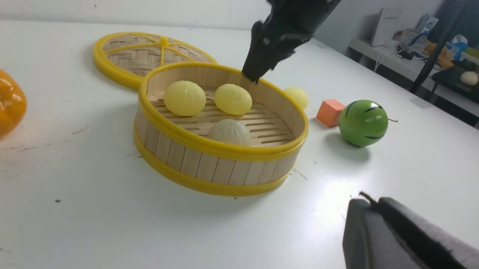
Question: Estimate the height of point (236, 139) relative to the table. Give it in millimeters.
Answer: 56

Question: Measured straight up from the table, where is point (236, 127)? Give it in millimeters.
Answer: 62

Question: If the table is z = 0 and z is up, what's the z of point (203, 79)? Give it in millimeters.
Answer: 42

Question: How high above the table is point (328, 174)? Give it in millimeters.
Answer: 0

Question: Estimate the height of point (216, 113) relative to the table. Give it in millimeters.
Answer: 27

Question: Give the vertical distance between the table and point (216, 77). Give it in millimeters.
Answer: 47

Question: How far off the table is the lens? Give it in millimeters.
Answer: 264

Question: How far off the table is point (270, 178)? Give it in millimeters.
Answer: 23

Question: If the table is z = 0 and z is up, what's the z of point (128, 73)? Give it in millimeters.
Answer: 19

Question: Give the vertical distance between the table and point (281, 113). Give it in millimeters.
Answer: 36

